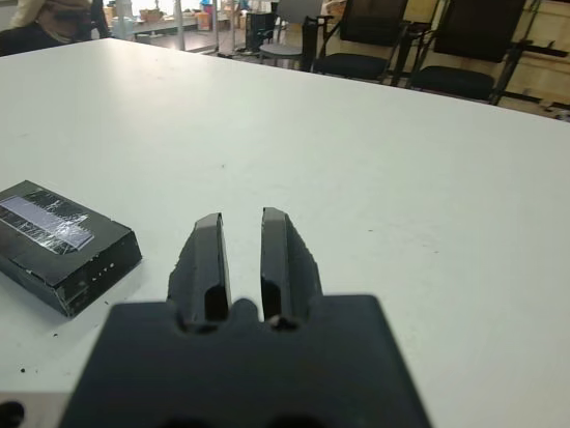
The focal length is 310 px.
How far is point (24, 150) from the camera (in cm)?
32.4
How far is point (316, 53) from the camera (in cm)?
241.5
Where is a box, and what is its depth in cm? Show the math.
Position in the image: (66, 252)
Endpoints: (15, 281), (72, 202)
Size in pixels = √((72 − 15)² + (281 − 202)²) = 97 px
Physical size ≈ 6.0 cm
Depth = focal length × physical size / size in pixels = 310 × 6.0 / 97 = 19.2 cm
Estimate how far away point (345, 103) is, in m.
0.459
